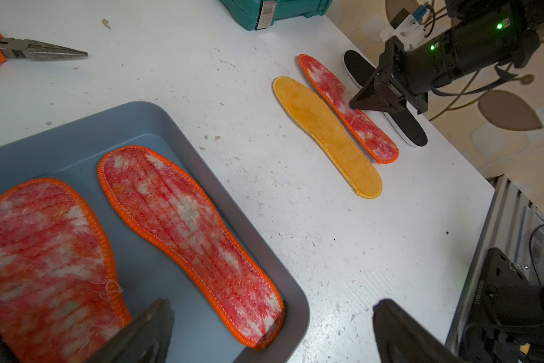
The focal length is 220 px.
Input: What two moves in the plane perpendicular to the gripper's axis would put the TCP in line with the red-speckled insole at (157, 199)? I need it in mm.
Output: You'd move 118 mm left and 21 mm down.
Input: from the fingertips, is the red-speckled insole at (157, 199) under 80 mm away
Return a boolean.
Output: false
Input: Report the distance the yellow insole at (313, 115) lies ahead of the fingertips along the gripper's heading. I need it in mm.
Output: 295 mm in the pointing direction.
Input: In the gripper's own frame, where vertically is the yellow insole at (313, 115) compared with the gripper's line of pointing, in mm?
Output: Jog 26 mm up.
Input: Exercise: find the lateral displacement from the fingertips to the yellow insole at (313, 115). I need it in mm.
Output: Should be 62 mm right.
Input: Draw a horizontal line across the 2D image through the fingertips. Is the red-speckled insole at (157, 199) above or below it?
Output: The red-speckled insole at (157, 199) appears above the fingertips in the 2D image.
